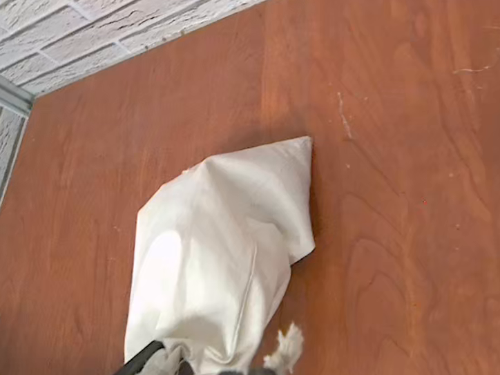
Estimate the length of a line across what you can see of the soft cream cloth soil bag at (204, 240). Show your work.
True size: about 13.6 cm
Endpoints: (143, 207), (287, 285)
Apparent size = sqrt((287 - 143)^2 + (285 - 207)^2) = 164 px
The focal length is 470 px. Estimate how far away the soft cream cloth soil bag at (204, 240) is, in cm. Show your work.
Depth = focal length * true size / apparent size = 470 * 13.6 / 164 = 39.0 cm
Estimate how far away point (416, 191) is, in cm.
38.5
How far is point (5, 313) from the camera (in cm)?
64.4
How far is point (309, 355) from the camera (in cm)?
38.0
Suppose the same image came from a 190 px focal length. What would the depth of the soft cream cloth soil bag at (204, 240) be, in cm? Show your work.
Depth = focal length * true size / apparent size = 190 * 13.6 / 164 = 15.8 cm
